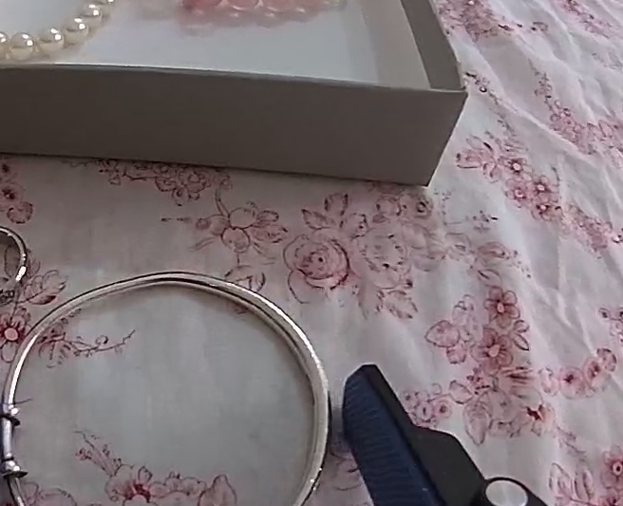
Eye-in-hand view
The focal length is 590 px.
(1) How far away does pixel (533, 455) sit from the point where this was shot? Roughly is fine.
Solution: 13 cm
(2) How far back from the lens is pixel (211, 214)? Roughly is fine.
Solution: 15 cm
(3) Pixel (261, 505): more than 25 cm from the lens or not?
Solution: nope
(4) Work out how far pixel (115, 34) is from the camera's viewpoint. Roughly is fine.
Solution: 18 cm
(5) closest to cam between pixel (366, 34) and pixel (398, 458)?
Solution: pixel (398, 458)
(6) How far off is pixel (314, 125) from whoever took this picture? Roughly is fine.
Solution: 14 cm
